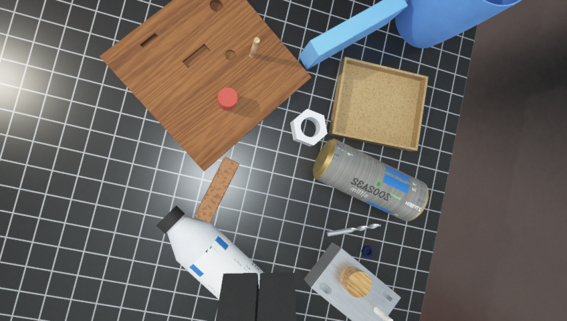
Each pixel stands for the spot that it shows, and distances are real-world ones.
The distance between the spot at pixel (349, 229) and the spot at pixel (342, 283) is 0.071 m.
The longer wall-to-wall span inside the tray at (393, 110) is 0.109 m.
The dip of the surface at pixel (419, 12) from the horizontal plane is 88°.
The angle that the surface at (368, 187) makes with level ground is 28°.
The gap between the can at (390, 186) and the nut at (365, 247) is 0.048 m.
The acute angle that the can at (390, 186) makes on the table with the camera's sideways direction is 25°.
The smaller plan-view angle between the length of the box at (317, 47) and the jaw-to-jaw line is 31°.
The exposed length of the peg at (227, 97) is 0.026 m.
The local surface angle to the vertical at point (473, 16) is 1°.
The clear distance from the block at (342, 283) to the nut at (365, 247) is 0.012 m.
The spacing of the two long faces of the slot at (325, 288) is 0.009 m.
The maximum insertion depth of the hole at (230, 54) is 0.005 m.
